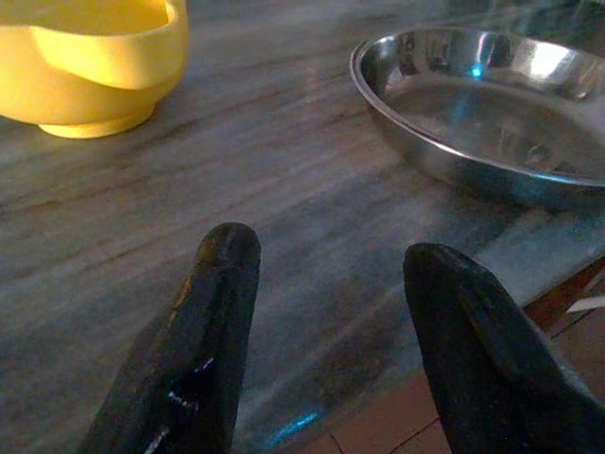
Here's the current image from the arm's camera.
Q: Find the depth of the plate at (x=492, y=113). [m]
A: About 0.208 m.
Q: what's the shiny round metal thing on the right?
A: it's a shallow metal dish with a raised rim.
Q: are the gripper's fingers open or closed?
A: they're open, with a gap between them.
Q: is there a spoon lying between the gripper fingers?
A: no, there's just bare tabletop between them.
